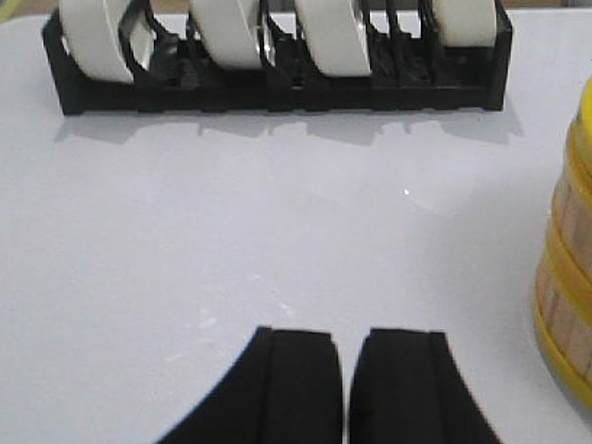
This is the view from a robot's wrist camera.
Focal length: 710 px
point (x=389, y=84) camera distance: 64.9 centimetres
point (x=244, y=437) z distance from camera: 8.6 centimetres
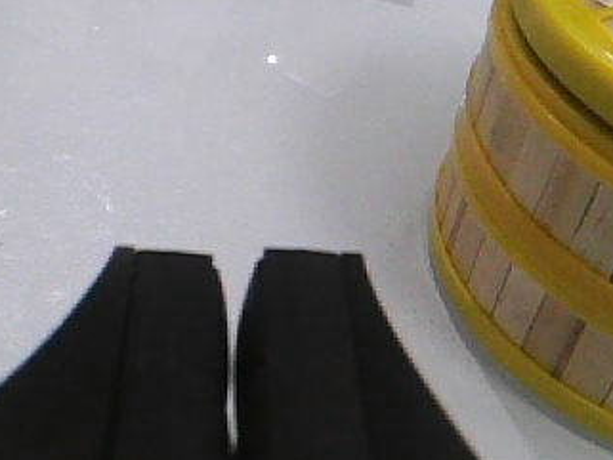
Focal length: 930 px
point (x=352, y=367) camera distance: 9.4 centimetres
point (x=461, y=273) z distance from camera: 42.5 centimetres
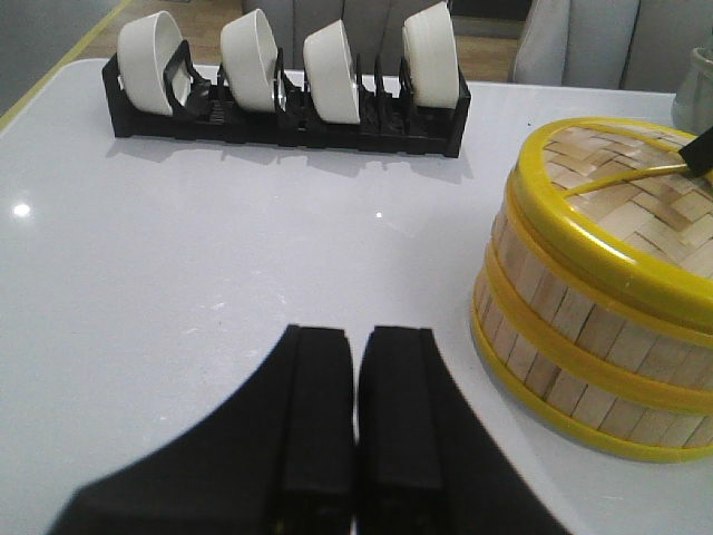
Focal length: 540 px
point (x=552, y=318) camera distance: 34.5 centimetres
point (x=72, y=253) z distance from camera: 47.8 centimetres
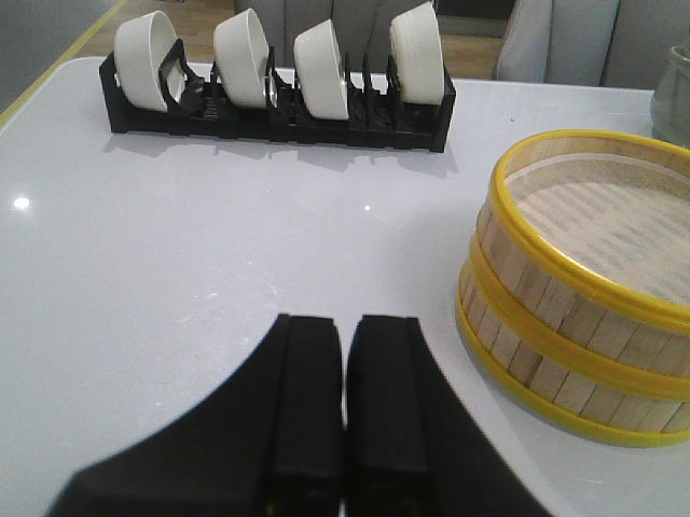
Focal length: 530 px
point (x=459, y=498) camera distance: 6.6 centimetres
point (x=248, y=61) z distance from camera: 60.6 centimetres
